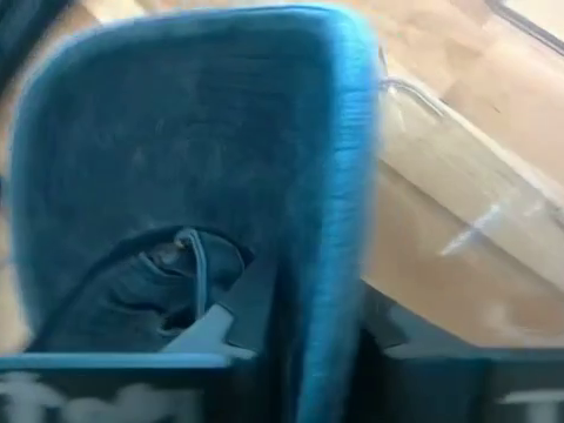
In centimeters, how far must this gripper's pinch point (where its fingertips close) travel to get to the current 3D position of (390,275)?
8.6

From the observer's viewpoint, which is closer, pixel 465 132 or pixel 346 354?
pixel 346 354

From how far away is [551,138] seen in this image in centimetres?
16.9

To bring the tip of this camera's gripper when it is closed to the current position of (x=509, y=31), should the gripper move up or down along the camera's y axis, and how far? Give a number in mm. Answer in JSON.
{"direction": "up", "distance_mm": 104}

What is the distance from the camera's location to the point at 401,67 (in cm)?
19.8

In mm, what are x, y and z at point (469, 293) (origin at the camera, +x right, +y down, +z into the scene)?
(81, 36, 169)

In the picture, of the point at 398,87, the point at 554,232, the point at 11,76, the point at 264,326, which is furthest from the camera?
the point at 11,76

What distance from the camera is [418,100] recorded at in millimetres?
192

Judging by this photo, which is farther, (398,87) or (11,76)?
(11,76)

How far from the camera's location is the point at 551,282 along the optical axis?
15.9 cm

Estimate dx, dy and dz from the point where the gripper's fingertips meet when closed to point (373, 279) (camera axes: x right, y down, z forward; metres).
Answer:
(0.038, 0.013, 0.075)

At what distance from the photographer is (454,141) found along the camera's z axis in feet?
0.599

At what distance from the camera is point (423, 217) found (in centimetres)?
18.1

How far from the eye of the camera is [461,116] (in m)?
0.184

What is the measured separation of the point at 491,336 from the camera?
0.163m

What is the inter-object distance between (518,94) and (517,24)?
3.5 centimetres

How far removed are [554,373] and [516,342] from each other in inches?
5.87

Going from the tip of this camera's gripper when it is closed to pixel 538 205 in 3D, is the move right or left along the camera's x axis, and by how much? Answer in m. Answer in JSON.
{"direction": "right", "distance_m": 0.103}

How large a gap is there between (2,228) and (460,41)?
341 millimetres

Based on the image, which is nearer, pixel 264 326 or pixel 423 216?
pixel 264 326

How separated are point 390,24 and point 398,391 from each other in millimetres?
200

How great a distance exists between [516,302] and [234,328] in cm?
14.5

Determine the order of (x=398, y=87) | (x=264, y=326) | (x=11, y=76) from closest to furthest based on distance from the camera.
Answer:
(x=264, y=326) < (x=398, y=87) < (x=11, y=76)

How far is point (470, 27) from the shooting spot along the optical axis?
18.9 centimetres

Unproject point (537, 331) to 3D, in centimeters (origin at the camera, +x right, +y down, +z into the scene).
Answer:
(10.3, 4.9, 15.8)

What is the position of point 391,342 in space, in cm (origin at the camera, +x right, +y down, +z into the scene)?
(1.7, 2.1, 6.1)

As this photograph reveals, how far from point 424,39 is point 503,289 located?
0.126m
